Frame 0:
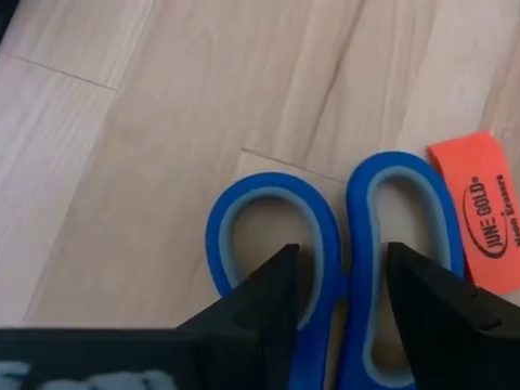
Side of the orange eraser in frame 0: right.
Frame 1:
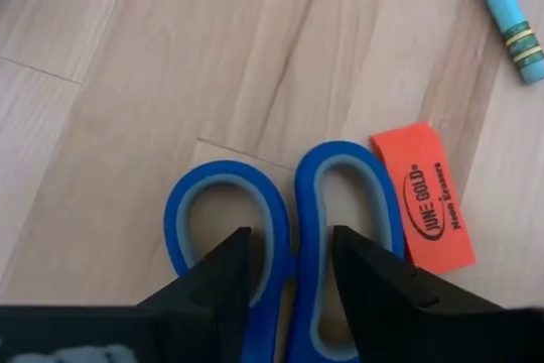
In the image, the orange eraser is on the right.
